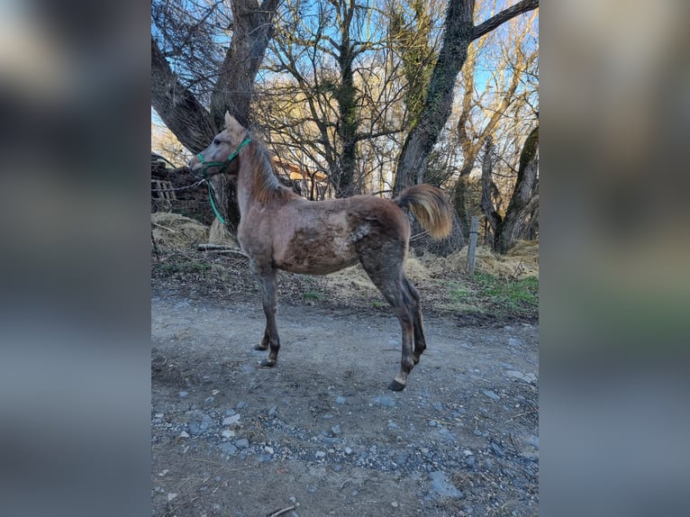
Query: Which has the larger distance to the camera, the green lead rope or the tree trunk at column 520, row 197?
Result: The tree trunk.
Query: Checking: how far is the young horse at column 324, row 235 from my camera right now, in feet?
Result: Approximately 5.8 ft.
